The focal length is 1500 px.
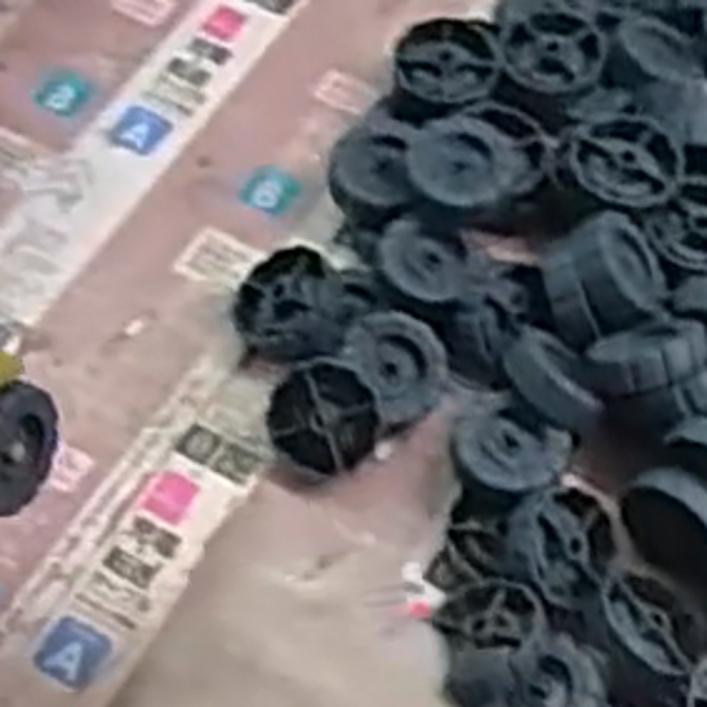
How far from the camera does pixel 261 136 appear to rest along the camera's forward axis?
0.598m

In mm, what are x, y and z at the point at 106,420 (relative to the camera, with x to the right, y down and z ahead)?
(-86, 24, 521)

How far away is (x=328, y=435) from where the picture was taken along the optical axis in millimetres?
498

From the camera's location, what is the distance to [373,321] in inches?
20.42

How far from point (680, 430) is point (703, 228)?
96 mm

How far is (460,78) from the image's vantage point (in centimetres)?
57.5

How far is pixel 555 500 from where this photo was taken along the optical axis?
18.80 inches

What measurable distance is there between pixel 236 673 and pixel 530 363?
181 millimetres

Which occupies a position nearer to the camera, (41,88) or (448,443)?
(448,443)

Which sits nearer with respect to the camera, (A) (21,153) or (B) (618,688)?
(B) (618,688)

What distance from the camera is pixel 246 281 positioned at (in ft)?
1.787

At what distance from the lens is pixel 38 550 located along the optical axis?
498 mm

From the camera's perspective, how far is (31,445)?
1.431 feet

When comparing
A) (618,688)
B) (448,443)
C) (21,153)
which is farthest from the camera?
(21,153)

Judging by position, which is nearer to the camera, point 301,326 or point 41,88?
point 301,326

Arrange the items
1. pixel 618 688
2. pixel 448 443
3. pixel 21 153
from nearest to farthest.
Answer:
pixel 618 688, pixel 448 443, pixel 21 153

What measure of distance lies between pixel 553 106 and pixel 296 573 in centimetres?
25.5

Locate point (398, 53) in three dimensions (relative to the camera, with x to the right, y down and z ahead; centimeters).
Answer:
(1.7, -11.3, 59.0)

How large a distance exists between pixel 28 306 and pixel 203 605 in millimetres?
200

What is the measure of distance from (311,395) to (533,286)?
86mm

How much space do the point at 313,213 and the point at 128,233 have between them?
0.070 meters

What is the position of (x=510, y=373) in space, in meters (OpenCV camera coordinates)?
(0.053, 0.007, 0.507)

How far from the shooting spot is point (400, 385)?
517mm
